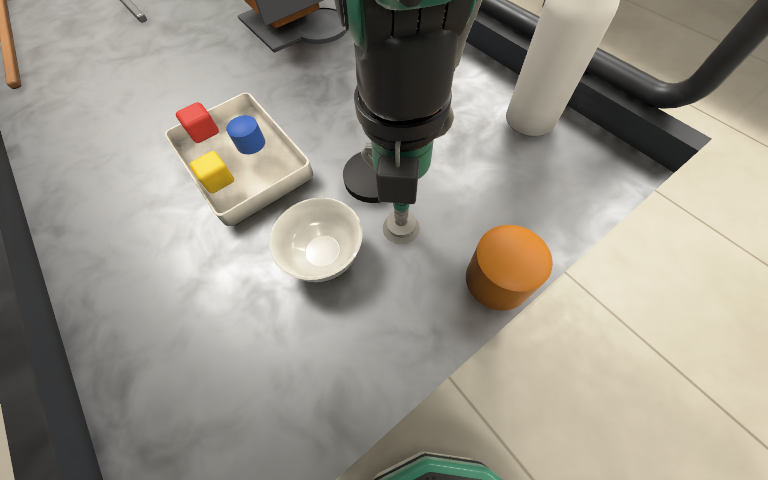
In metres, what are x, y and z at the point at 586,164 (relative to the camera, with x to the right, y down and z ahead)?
(0.267, -0.100, 0.440)

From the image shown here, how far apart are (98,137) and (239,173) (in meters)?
0.24

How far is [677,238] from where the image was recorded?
131.6cm

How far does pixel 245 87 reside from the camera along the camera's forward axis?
54.1 cm

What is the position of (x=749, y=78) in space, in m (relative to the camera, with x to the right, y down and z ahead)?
(1.896, -0.838, 1.730)

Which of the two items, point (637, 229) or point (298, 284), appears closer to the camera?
point (298, 284)

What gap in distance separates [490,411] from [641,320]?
2.083ft

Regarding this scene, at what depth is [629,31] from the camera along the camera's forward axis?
195.7cm

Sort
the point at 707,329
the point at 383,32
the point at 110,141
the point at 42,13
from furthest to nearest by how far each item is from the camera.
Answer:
the point at 707,329, the point at 42,13, the point at 110,141, the point at 383,32

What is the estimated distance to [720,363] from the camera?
1097 mm

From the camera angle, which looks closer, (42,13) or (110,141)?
(110,141)

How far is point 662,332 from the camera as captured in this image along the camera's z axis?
1.15m

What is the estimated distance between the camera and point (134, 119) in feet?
1.69

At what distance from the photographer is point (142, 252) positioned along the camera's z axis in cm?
40.3

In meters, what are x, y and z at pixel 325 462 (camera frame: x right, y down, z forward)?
(-0.052, 0.197, 0.295)

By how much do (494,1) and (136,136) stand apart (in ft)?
1.92

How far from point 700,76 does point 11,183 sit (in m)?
0.87

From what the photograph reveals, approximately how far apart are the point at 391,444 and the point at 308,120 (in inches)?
38.32

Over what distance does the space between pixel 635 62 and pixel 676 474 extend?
1.93 metres

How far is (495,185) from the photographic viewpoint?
1.409ft

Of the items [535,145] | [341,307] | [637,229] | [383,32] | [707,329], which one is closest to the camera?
[383,32]

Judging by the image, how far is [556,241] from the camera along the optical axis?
388 mm

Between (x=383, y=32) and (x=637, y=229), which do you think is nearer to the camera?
(x=383, y=32)
